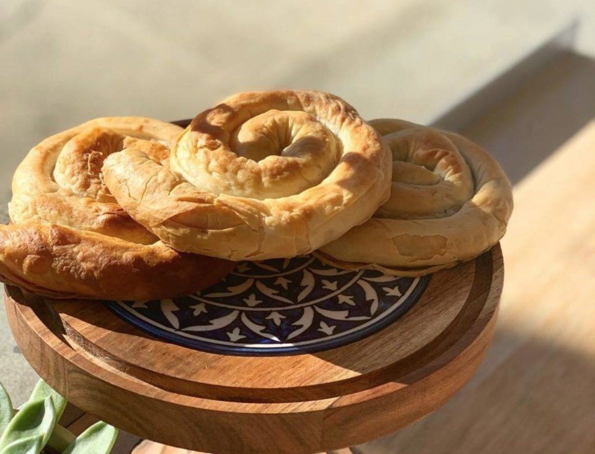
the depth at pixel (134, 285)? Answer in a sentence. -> Relative to the camera, pixel (134, 285) sits at a depth of 67.4 centimetres.
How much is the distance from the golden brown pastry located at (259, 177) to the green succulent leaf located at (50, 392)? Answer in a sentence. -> As the crow flies, the golden brown pastry located at (259, 177) to the green succulent leaf located at (50, 392) is 20.1 centimetres.
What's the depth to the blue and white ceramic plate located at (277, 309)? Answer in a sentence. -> The distance between the lens and the blue and white ceramic plate located at (277, 309) is 69.0 centimetres.
